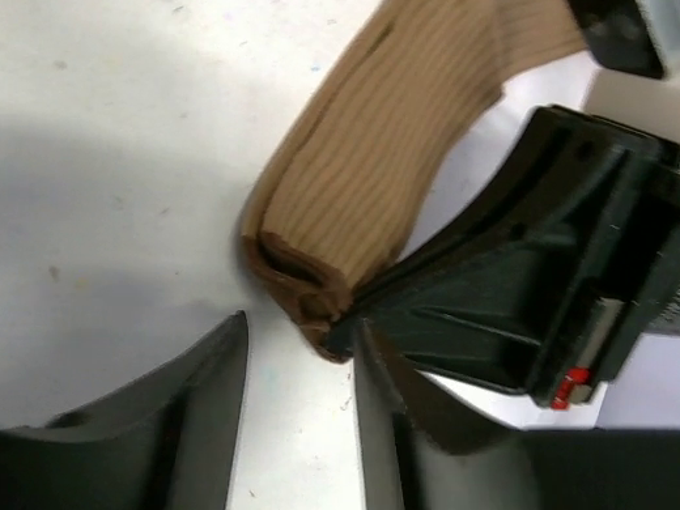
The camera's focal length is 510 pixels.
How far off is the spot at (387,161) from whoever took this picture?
20.9 centimetres
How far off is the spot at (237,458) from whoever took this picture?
19.4 centimetres
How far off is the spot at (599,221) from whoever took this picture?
16.9 centimetres
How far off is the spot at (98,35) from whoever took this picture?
12.3 centimetres
